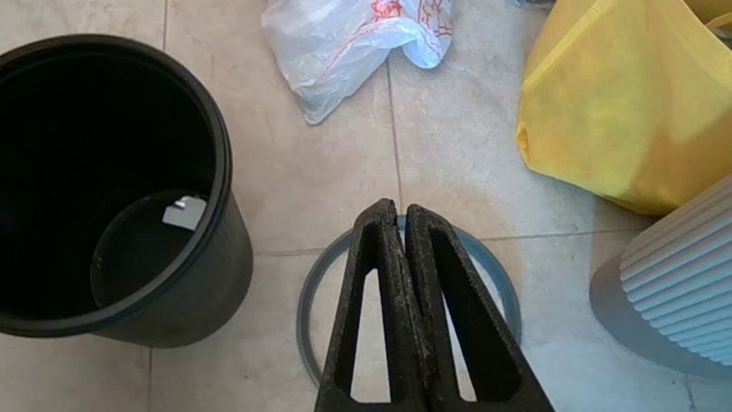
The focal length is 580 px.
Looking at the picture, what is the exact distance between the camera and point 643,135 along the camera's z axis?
0.589 m

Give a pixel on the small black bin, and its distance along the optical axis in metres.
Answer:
(65, 188), 0.659 metres

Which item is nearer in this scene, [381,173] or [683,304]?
[683,304]

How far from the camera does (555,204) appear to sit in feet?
2.405

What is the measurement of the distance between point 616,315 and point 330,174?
37.0cm

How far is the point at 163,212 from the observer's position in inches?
28.04

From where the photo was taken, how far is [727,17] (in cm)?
50.5

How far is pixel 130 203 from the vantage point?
2.344 feet

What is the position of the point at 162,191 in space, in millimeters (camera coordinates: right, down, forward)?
(-252, -17, 719)

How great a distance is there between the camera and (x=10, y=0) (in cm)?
83.0

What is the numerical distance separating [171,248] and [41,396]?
0.214 metres

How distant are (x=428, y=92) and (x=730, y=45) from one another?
364mm

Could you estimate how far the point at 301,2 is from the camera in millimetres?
737

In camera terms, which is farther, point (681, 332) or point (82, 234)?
point (82, 234)

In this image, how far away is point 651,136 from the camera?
0.580m

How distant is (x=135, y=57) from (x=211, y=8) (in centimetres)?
36.7

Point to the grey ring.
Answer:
(315,277)

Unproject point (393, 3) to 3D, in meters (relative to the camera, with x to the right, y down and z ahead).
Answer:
(0.033, -0.245, 0.729)

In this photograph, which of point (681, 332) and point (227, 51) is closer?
point (681, 332)
